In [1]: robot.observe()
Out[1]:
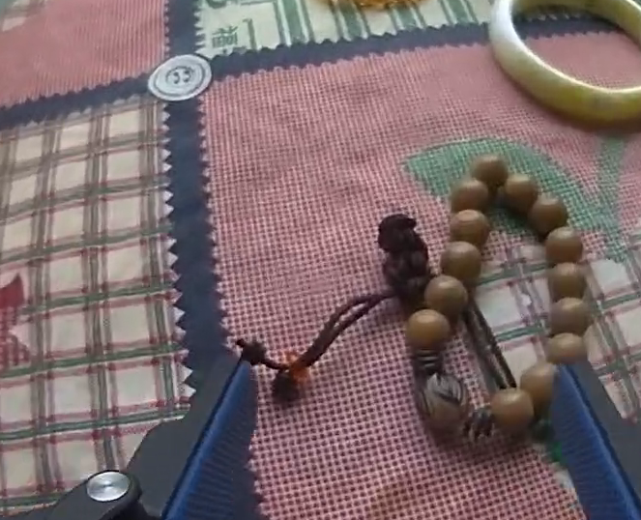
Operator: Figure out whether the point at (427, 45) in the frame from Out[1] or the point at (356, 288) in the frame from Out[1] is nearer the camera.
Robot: point at (356, 288) in the frame from Out[1]
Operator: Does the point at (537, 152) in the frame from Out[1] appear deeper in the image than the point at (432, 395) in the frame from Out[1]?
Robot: Yes.
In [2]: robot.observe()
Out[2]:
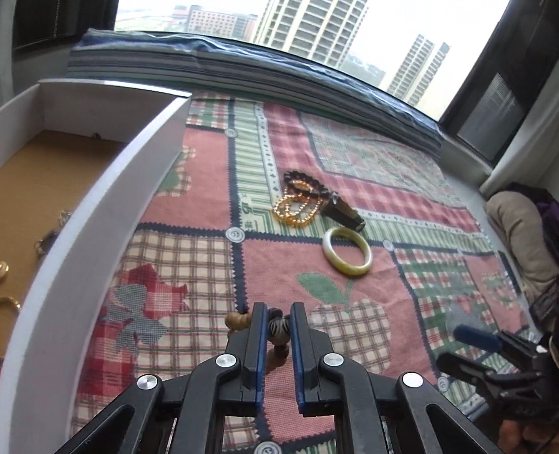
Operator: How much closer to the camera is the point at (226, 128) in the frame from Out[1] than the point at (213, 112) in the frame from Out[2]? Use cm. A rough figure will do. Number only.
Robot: 29
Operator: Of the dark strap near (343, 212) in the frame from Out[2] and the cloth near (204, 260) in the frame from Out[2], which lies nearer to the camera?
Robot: cloth
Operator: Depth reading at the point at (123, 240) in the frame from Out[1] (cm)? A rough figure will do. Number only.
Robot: 17
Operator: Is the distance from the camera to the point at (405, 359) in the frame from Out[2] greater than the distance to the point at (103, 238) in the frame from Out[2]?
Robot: Yes.
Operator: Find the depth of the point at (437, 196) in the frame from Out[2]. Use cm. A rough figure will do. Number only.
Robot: 63
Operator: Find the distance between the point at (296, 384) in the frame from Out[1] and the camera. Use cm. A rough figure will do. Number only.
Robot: 15
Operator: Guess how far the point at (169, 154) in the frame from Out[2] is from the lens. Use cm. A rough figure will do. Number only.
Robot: 32
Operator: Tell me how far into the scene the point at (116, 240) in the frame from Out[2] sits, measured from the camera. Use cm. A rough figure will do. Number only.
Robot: 21
